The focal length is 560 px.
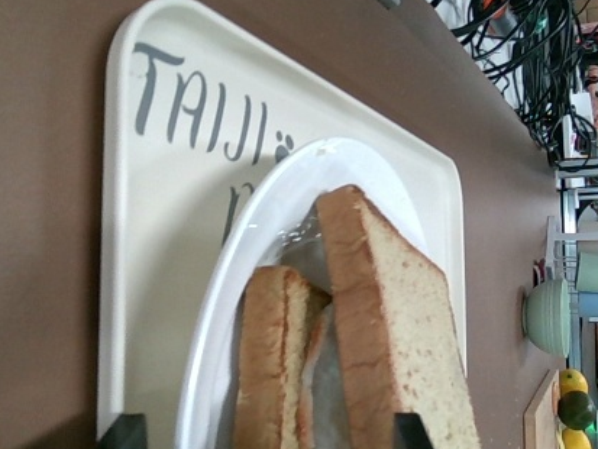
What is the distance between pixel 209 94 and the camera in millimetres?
216

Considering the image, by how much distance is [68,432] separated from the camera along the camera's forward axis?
15.5 cm

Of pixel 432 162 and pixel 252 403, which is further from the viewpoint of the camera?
pixel 432 162

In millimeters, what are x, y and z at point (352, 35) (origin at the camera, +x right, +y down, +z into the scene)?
(33, -115, 341)

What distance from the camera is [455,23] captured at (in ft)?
1.89

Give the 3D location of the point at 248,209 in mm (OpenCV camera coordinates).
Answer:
(-17, -5, 186)

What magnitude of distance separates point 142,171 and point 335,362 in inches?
3.80

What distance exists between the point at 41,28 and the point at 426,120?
0.36 m

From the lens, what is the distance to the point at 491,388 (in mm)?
630

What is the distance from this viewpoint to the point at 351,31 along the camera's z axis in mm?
339

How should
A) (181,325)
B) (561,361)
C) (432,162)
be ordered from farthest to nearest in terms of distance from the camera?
(561,361) > (432,162) > (181,325)

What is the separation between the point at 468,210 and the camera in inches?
22.72

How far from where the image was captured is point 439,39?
1.687 ft

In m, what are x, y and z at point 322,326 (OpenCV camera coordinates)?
(0.009, 0.039, 0.216)

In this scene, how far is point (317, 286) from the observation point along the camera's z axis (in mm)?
226

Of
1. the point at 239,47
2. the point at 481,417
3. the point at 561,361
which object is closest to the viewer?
the point at 239,47

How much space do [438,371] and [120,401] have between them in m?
0.14

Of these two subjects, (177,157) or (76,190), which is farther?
(177,157)

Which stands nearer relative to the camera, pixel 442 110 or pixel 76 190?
pixel 76 190

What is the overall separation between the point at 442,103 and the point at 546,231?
790mm

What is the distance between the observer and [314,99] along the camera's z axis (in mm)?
282
